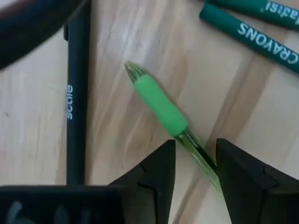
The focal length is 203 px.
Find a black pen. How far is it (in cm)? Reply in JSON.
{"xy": [78, 106], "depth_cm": 11.0}
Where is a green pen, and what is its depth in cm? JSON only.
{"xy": [161, 108], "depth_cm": 10.2}
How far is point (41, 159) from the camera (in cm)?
12.4
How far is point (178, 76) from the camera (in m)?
0.110
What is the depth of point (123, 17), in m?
0.105
